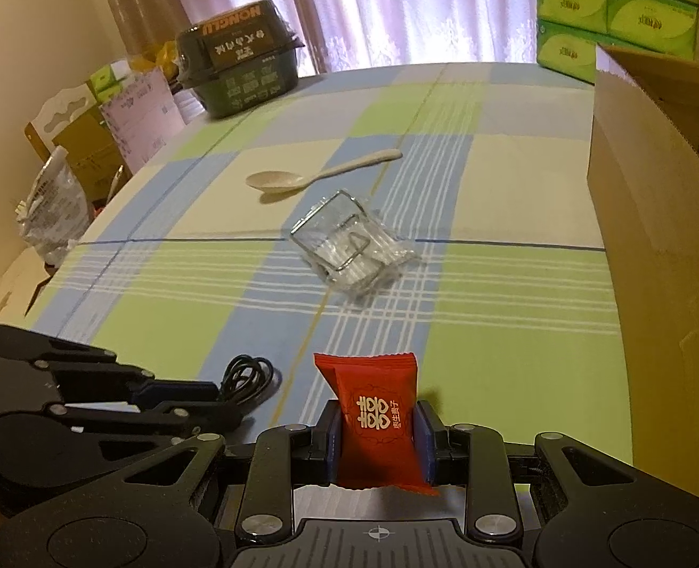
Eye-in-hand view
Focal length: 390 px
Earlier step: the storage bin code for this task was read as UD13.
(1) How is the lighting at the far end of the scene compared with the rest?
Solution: Brighter, with light coming through the curtain.
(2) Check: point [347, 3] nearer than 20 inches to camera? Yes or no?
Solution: no
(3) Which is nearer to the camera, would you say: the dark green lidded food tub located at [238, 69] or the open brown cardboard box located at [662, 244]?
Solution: the open brown cardboard box
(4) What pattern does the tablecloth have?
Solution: A plaid check with stripes.
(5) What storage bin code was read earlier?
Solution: The storage bin code read earlier was UD13.
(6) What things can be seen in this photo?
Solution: A red packet in a gripper, a spoon, a clear plastic packet with a metal piece, a coiled black cable, a dark lidded tub, green packages and cardboard boxes are in view.
